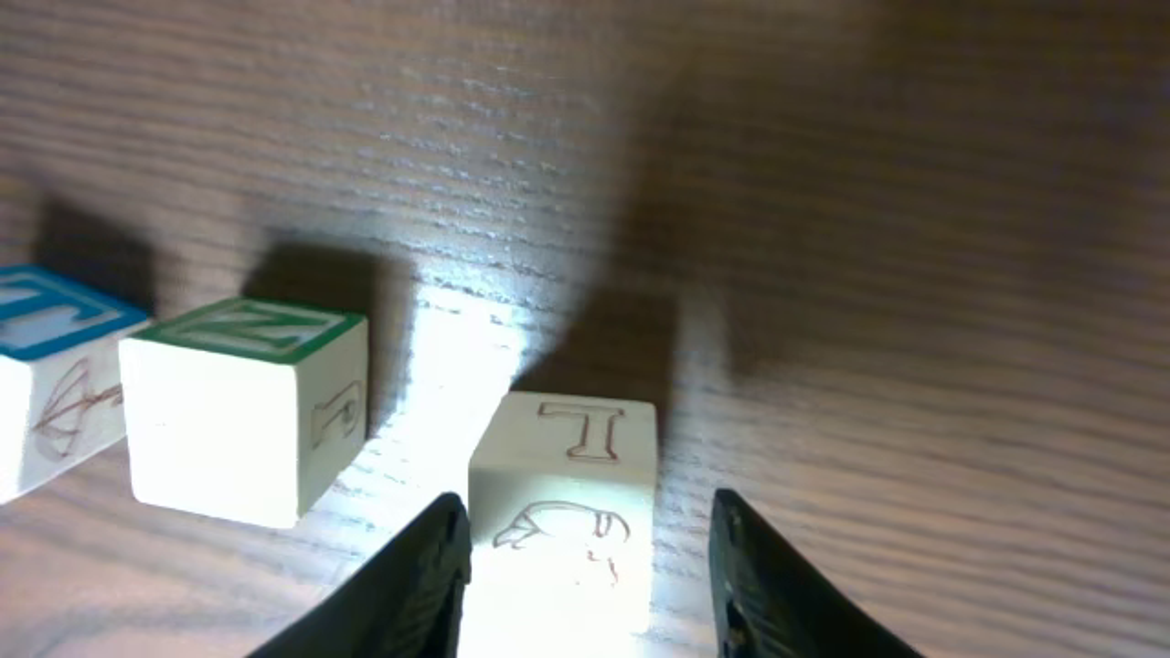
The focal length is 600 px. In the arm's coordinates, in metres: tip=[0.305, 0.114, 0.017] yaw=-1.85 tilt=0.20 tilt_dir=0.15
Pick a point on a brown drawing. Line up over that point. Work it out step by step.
Brown drawing: pixel (562, 521)
Spot straight below the gripper: (578, 544)
Error right in the picture ≈ -0.002 m
Error up in the picture ≈ 0.005 m
Picture right, in the arm's axes = (cos(yaw), sin(yaw)) = (cos(-1.85), sin(-1.85)) = (-0.276, -0.961)
Picture up, in the arm's axes = (-sin(yaw), cos(yaw)) = (0.961, -0.276)
Move = error right × picture right + error up × picture up = -0.002 × (-0.276, -0.961) + 0.005 × (0.961, -0.276) = (0.005, 0.001) m
New position = tip + move = (0.305, 0.114) + (0.005, 0.001) = (0.310, 0.115) m
Distance to move = √(0.005² + 0.001²) = 0.005 m
Lined up to begin with (within 0.02 m)? 0.005 < 0.02, so yes
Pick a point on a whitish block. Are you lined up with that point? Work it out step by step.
Whitish block: pixel (245, 371)
Spot straight below the gripper: (578, 544)
Error right in the picture ≈ -0.054 m
Error up in the picture ≈ 0.027 m
Picture right, in the arm's axes = (cos(yaw), sin(yaw)) = (cos(-1.85), sin(-1.85)) = (-0.276, -0.961)
Picture up, in the arm's axes = (-sin(yaw), cos(yaw)) = (0.961, -0.276)
Move = error right × picture right + error up × picture up = -0.054 × (-0.276, -0.961) + 0.027 × (0.961, -0.276) = (0.041, 0.044) m
New position = tip + move = (0.305, 0.114) + (0.041, 0.044) = (0.346, 0.158) m
Distance to move = √(0.041² + 0.044²) = 0.060 m
Lined up (within 0.02 m)? 0.060 ≥ 0.02, so no
